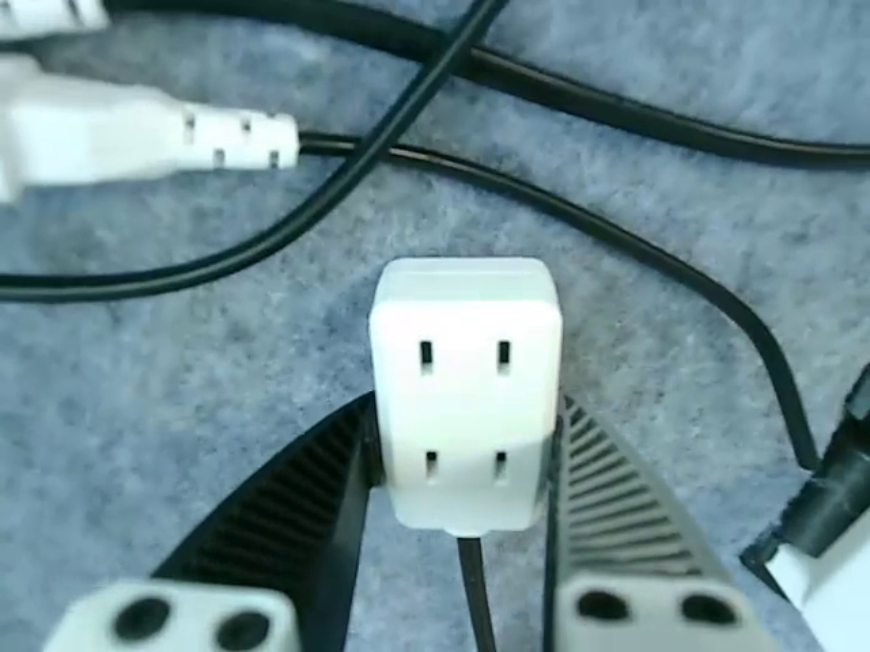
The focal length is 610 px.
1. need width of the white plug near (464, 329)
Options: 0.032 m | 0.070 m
0.032 m
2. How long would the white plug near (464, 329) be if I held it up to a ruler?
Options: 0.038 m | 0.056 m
0.056 m
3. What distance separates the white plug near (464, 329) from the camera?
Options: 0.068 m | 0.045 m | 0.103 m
0.103 m
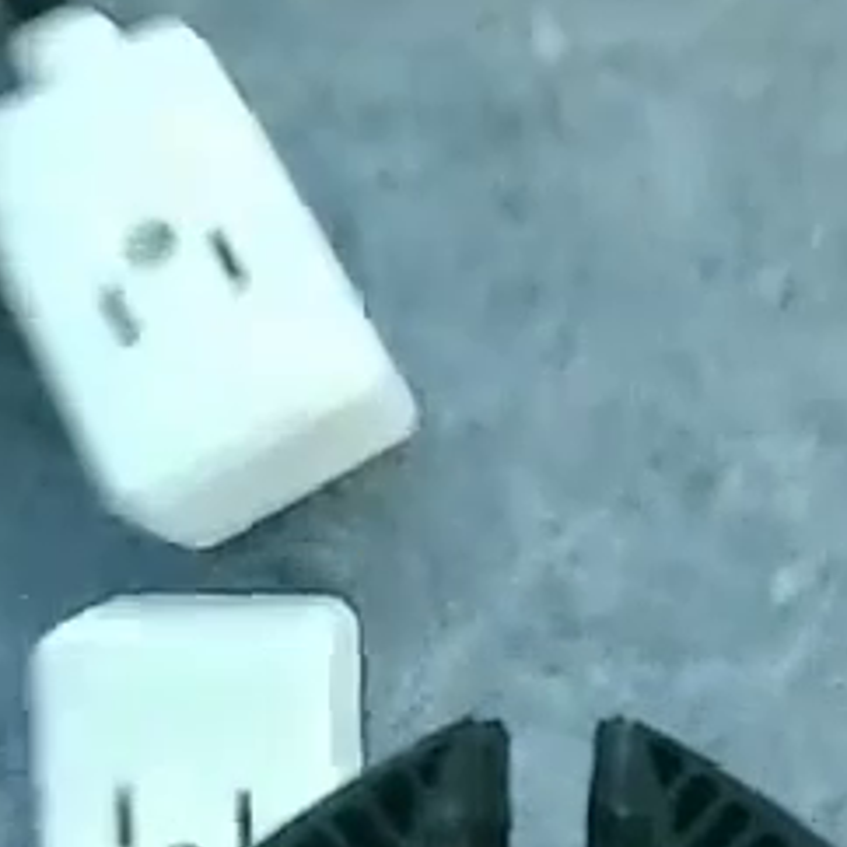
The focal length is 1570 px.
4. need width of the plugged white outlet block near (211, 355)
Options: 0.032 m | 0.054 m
0.032 m
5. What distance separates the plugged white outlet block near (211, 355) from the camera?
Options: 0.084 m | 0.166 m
0.166 m
